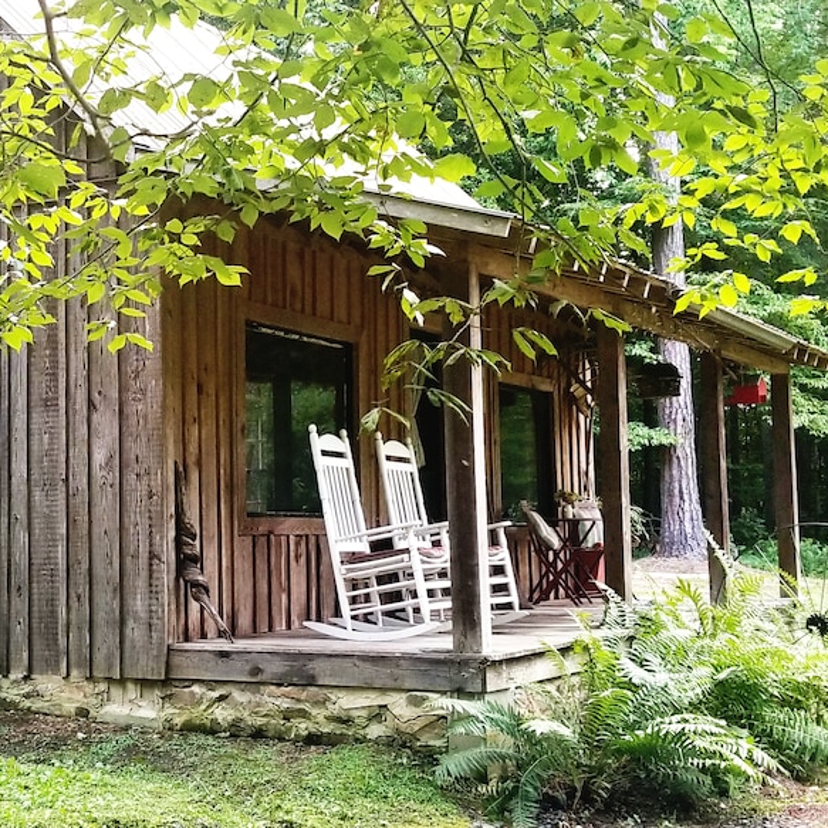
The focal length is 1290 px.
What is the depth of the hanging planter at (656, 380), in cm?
918.8
